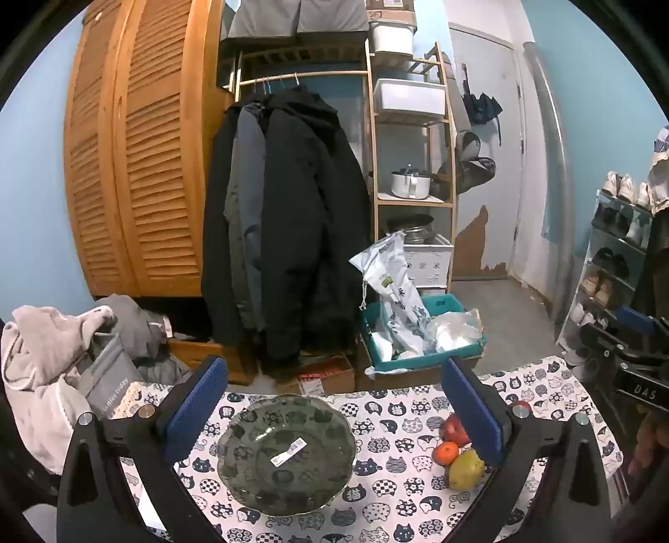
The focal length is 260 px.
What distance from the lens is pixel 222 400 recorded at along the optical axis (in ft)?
1.581

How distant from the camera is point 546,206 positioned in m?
1.301

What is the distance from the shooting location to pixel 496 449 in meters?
0.056

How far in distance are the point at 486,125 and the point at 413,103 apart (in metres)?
1.156

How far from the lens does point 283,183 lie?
59.1 cm

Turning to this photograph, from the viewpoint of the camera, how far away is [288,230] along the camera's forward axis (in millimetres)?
608

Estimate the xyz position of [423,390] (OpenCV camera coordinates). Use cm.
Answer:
(19.6, 23.3, 49.2)

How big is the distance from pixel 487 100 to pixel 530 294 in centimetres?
140.8

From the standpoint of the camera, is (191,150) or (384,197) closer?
(191,150)

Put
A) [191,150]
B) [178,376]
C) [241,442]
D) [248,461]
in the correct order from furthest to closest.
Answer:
[178,376] > [191,150] > [241,442] > [248,461]

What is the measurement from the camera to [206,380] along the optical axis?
87 mm

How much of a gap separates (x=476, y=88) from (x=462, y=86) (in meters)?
0.111

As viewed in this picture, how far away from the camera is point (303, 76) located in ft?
2.251

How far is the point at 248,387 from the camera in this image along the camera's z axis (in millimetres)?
965

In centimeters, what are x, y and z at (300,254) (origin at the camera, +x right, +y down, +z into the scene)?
(-7.8, -6.7, 62.5)

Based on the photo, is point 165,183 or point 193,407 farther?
point 165,183

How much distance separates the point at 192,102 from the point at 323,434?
0.886m
